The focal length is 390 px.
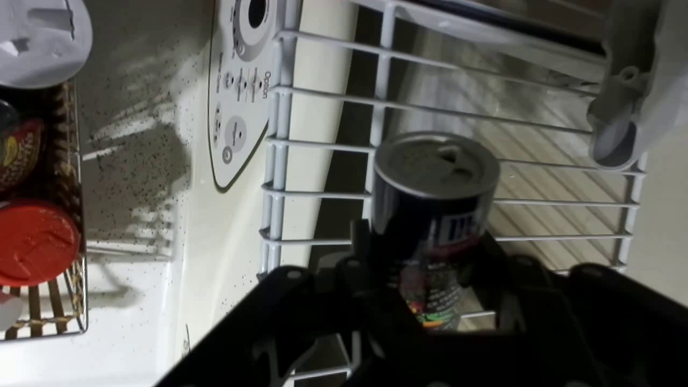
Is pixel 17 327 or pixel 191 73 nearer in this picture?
pixel 17 327

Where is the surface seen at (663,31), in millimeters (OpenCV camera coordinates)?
(181, -95, 227)

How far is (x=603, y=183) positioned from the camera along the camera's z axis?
307 mm

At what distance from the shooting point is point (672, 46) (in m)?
0.227

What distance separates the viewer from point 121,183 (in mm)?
433

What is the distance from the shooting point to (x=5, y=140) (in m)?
0.302

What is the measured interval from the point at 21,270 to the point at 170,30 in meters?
0.274

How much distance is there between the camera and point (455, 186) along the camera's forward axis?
0.395ft

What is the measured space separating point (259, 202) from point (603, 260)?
0.303 meters

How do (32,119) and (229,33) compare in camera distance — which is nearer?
(32,119)

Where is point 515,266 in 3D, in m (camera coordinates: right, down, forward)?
(0.053, 0.022, 0.124)

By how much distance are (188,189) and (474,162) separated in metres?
0.396

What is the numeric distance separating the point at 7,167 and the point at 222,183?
17.0cm

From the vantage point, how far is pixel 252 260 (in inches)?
16.37

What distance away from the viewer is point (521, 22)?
24.6cm

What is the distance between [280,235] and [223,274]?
0.809 ft

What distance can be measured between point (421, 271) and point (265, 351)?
0.195ft

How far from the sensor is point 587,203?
0.292 meters

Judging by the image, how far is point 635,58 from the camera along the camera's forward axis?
25.0cm

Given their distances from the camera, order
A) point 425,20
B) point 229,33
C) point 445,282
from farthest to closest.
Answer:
point 229,33
point 425,20
point 445,282

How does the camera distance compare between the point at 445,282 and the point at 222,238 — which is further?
the point at 222,238

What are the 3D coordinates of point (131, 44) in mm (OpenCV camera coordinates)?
(-227, -160, 416)

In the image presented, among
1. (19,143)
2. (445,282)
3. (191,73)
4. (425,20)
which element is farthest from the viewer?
(191,73)
